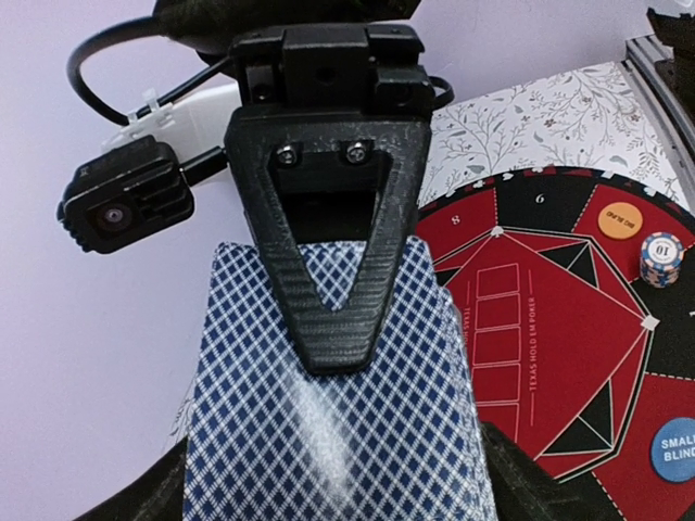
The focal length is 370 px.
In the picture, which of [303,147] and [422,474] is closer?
[422,474]

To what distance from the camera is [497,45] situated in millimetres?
557

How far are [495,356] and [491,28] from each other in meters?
0.558

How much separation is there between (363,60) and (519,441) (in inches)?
11.43

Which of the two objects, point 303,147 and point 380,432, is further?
point 303,147

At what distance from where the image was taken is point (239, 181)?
0.346 feet

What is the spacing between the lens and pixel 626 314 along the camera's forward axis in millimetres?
253

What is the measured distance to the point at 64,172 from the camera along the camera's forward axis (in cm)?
44.1

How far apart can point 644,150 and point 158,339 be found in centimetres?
73.9

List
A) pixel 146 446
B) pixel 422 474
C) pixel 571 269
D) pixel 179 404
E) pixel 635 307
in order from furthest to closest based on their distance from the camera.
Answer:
pixel 179 404 → pixel 146 446 → pixel 571 269 → pixel 635 307 → pixel 422 474

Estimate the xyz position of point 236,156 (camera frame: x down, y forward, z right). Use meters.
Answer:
(-0.030, 0.107, -0.033)

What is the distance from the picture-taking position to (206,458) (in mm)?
69

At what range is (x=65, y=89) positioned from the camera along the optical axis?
0.440 metres

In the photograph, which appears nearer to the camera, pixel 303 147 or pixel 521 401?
pixel 303 147

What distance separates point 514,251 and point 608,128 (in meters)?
0.232

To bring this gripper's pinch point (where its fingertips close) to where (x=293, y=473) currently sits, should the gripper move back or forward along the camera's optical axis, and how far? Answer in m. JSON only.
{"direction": "back", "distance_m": 0.025}

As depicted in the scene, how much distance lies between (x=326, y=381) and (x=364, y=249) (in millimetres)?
39

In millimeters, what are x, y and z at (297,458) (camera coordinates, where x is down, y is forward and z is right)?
(44, 71, -10)

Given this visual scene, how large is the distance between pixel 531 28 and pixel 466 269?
0.473 m

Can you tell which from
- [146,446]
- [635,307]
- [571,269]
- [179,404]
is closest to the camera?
[635,307]

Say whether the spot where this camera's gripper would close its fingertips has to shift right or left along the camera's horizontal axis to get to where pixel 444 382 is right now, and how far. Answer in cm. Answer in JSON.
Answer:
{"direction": "right", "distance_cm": 2.3}

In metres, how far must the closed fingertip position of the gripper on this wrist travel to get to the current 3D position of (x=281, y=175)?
0.082

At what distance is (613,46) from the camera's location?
18.48 inches

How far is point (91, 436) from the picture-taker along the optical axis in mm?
416

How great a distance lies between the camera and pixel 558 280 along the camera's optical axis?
0.316 m

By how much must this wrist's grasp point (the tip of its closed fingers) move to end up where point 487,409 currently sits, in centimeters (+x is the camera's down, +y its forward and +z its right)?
(8.1, 19.1, 12.3)

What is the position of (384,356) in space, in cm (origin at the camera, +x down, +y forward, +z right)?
(2.4, 8.7, 1.0)
